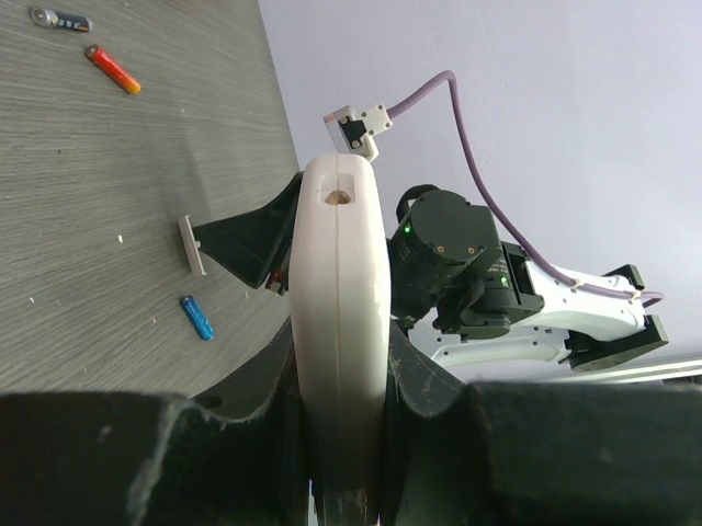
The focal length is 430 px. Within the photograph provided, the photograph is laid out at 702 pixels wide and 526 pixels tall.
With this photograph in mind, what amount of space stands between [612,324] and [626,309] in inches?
0.88

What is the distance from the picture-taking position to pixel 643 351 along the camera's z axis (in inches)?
18.39

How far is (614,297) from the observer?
1.452 feet

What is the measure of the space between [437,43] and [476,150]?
0.636 ft

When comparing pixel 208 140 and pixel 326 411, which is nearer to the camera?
pixel 326 411

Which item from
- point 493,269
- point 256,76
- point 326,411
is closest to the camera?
point 326,411

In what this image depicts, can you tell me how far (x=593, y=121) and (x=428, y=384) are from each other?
0.799m

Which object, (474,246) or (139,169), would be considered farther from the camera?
(139,169)

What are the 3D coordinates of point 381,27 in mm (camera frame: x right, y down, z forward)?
(50, -408, 734)

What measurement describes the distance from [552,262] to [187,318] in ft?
2.196

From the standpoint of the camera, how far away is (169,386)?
0.310 metres

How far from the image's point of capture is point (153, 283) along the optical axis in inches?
12.36

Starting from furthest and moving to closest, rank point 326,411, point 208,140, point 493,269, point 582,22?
point 582,22 → point 208,140 → point 493,269 → point 326,411

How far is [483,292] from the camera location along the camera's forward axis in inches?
13.43

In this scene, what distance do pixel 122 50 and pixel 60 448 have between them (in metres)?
0.381

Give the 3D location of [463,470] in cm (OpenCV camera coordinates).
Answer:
(1.0, 1.8, 3.7)

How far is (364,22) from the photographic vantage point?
736 mm

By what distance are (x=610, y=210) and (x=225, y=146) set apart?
0.658 m

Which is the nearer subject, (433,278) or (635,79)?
(433,278)

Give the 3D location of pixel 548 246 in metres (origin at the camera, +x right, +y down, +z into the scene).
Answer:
(0.360, -0.035, 0.784)

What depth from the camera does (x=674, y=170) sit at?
0.724 meters

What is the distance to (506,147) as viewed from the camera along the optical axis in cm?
75.3

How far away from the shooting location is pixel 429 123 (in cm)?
76.2
